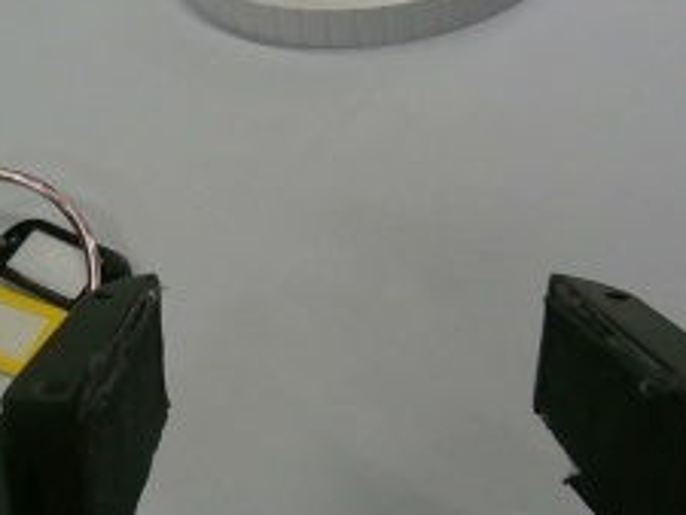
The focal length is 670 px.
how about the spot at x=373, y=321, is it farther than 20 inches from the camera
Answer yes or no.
no
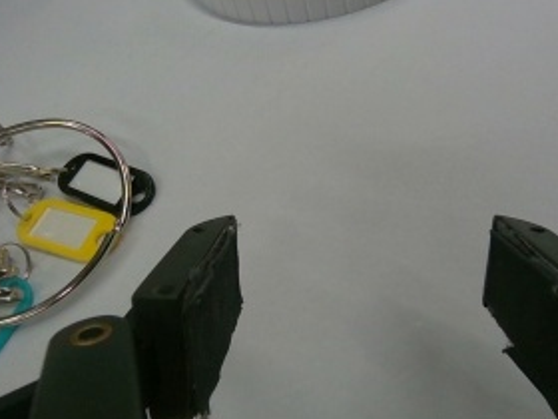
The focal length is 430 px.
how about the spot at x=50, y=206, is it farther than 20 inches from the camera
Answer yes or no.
no
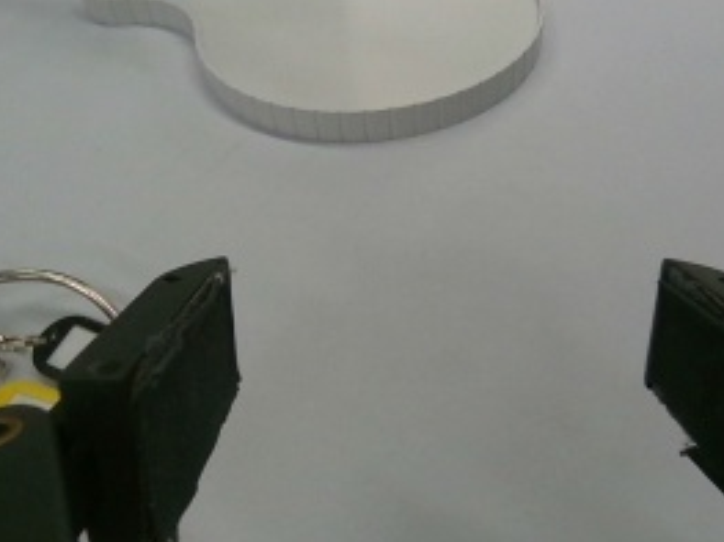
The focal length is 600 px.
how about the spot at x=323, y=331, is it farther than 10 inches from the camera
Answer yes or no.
no
